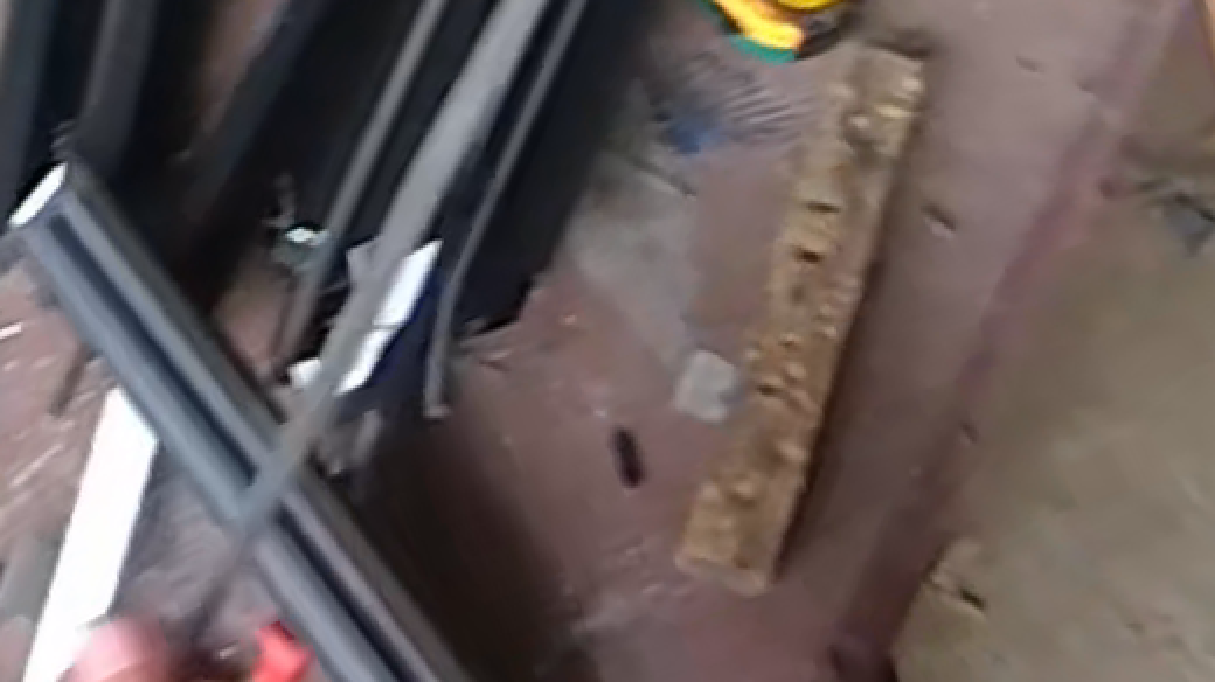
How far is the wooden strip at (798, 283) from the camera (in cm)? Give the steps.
Endpoints: (890, 46), (719, 585)
Actual size: about 25.9 cm
Size in the image = sqrt((890 - 719)^2 + (585 - 46)^2) = 565 px
Focal length: about 1630 px
Distance = focal length * actual size / size in the image = 1630 * 25.9 / 565 = 74.7 cm
